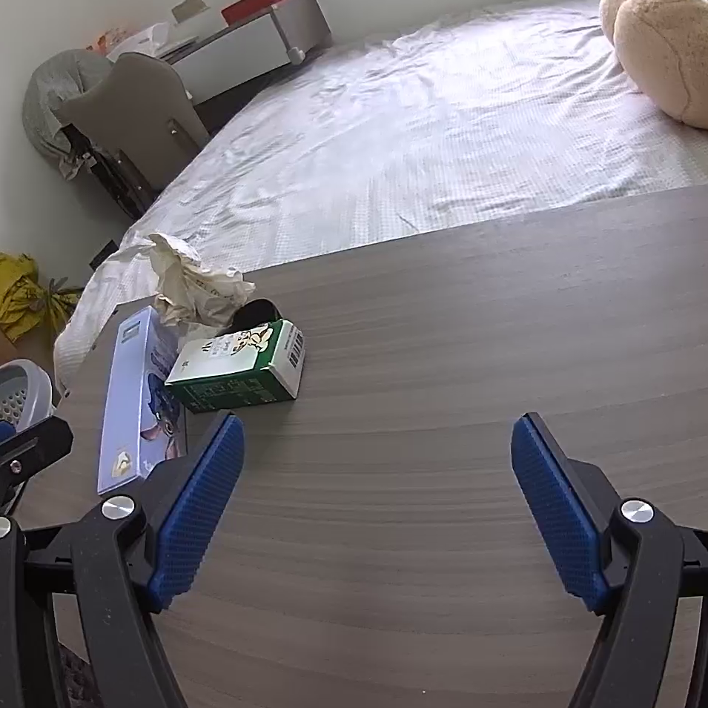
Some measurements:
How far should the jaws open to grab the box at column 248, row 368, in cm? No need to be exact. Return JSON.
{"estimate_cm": 4}
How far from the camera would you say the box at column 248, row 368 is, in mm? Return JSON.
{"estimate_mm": 233}
